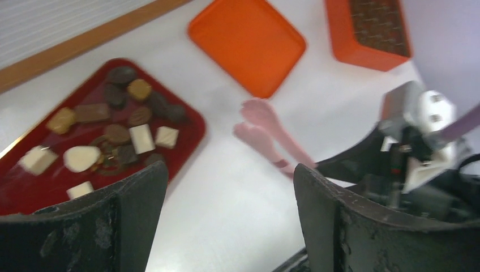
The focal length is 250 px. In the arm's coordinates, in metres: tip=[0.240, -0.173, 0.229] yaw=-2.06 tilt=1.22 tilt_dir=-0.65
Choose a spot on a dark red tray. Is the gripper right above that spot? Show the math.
Dark red tray: pixel (30, 192)
Spot straight below the gripper: (172, 191)
Error right in the picture ≈ -0.160 m
Error up in the picture ≈ -0.009 m
Picture right, in the arm's axes = (cos(yaw), sin(yaw)) = (cos(-2.06), sin(-2.06)) = (-0.470, -0.883)
Picture up, in the arm's axes = (-sin(yaw), cos(yaw)) = (0.883, -0.470)
Move = error right × picture right + error up × picture up = -0.160 × (-0.470, -0.883) + (-0.009) × (0.883, -0.470) = (0.067, 0.146) m
New position = tip + move = (0.240, -0.173) + (0.067, 0.146) = (0.307, -0.027) m
Length of the move = √(0.067² + 0.146²) = 0.161 m
Lined up (within 0.02 m)? 0.161 ≥ 0.02, so no
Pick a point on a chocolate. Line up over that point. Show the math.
Chocolate: pixel (140, 116)
Spot straight below the gripper: (172, 191)
Error right in the picture ≈ -0.055 m
Error up in the picture ≈ 0.095 m
Picture right, in the arm's axes = (cos(yaw), sin(yaw)) = (cos(-2.06), sin(-2.06)) = (-0.470, -0.883)
Picture up, in the arm's axes = (-sin(yaw), cos(yaw)) = (0.883, -0.470)
Move = error right × picture right + error up × picture up = -0.055 × (-0.470, -0.883) + 0.095 × (0.883, -0.470) = (0.110, 0.004) m
New position = tip + move = (0.240, -0.173) + (0.110, 0.004) = (0.350, -0.169) m
Length of the move = √(0.110² + 0.004²) = 0.110 m
Lined up before the move (within 0.02 m)? 0.110 ≥ 0.02, so no
